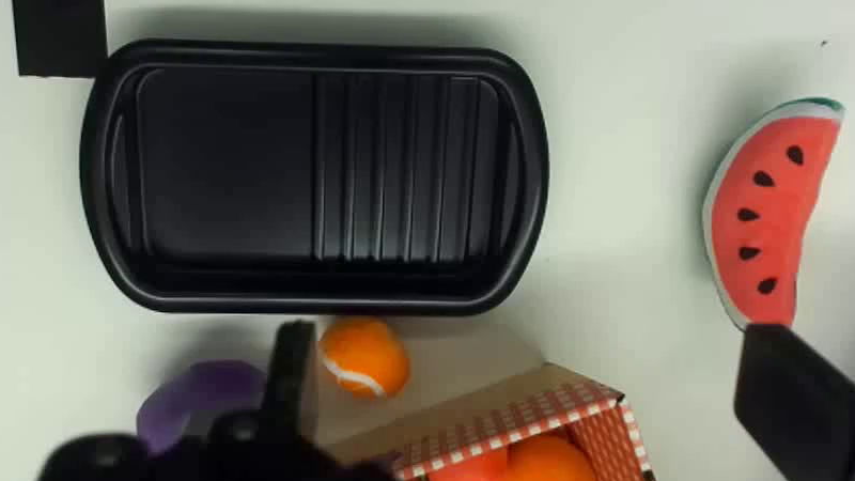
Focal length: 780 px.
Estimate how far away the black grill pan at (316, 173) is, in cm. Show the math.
Actual span ≈ 25.9 cm
Opposite edges: (79, 174), (548, 186)
Span in pixels = √((548 - 79)² + (186 - 174)²) = 469 px
Depth = focal length × actual span / span in pixels = 780 × 25.9 / 469 = 43.1 cm
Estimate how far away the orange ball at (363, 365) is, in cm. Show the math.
Actual span ≈ 4.5 cm
Opposite edges: (363, 319), (363, 397)
Span in pixels = 397 - 319 = 78 px
Depth = focal length × actual span / span in pixels = 780 × 4.5 / 78 = 45.0 cm
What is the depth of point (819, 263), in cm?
48.6
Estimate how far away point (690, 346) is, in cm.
50.1
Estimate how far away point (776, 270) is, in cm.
42.9
